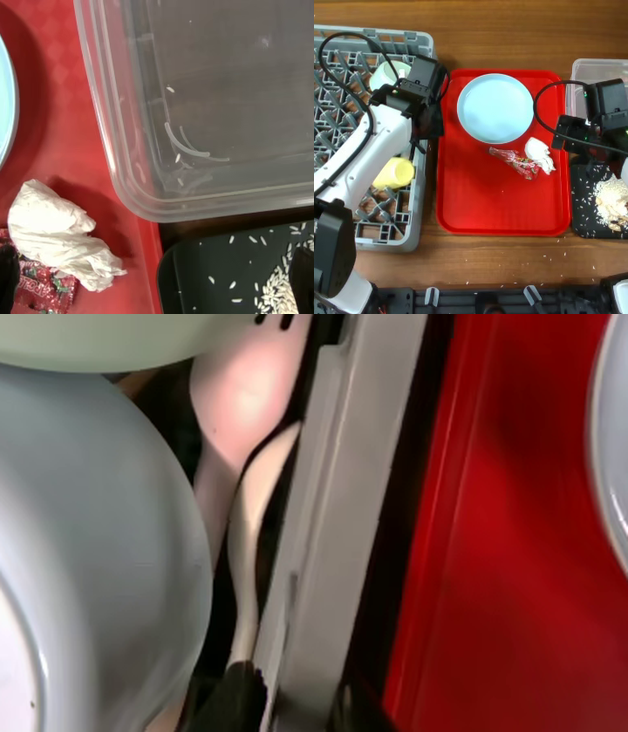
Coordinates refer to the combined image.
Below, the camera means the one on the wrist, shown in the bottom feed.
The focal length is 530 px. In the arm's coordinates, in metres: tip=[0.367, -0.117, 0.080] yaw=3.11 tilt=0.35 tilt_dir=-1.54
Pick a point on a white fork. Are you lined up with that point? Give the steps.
White fork: at (246, 381)
Going straight down, the gripper lands at: (294, 689)
Offset right in the image ≈ -0.015 m
Offset up in the image ≈ 0.061 m
Image right, in the arm's axes = (cos(yaw), sin(yaw)) = (cos(3.11), sin(3.11)) = (-1.000, 0.032)
Image up, in the arm's axes = (-sin(yaw), cos(yaw)) = (-0.032, -1.000)
Move = offset right × image right + offset up × image up = -0.015 × (-1.000, 0.032) + 0.061 × (-0.032, -1.000) = (0.013, -0.061) m
Goal = tip + move = (0.367, -0.117) + (0.013, -0.061) = (0.380, -0.178) m
Distance to move = √(0.013² + (-0.061)²) = 0.062 m
Lined up (within 0.02 m)? 0.062 ≥ 0.02, so no
